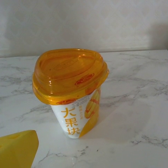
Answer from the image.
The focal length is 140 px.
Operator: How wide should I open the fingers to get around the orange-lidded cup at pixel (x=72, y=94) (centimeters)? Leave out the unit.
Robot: 8.9
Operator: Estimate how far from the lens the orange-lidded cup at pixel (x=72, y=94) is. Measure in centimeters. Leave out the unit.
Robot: 14.1
